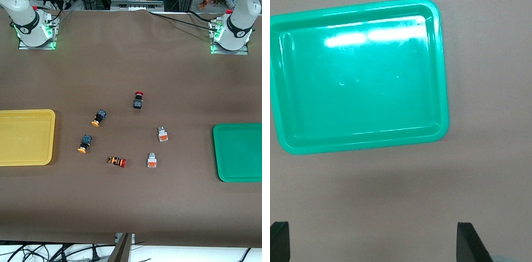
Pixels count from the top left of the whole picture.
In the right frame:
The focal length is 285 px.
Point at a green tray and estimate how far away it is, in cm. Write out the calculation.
Pixel: (357, 74)
Endpoints: (348, 7), (363, 148)
Span in pixels = sqrt((363 - 348)**2 + (148 - 7)**2) = 142 px
Actual span ~ 26.7 cm
Depth = focal length * actual span / span in pixels = 285 * 26.7 / 142 = 53.6 cm
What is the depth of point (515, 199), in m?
0.599
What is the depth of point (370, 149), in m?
0.588
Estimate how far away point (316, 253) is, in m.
0.642
